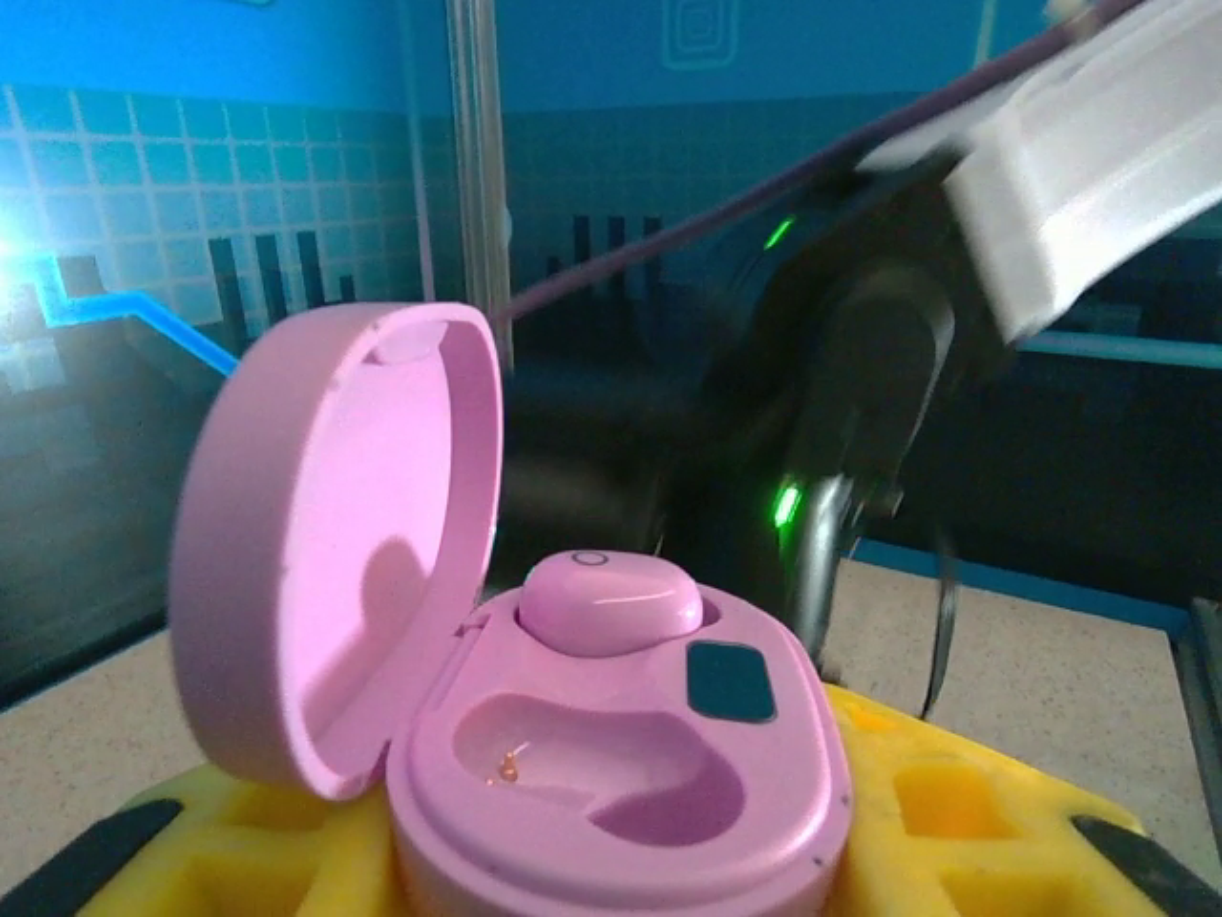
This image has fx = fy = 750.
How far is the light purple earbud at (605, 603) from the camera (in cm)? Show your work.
Physical size: about 2.0 cm
Edge pixels: (520, 603), (701, 603)
Size in pixels = 701 - 520 = 181 px
Depth = focal length * physical size / size in pixels = 750 * 2.0 / 181 = 8.3 cm
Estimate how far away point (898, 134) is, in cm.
20.8
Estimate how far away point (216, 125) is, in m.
0.593
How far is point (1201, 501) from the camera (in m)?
0.597
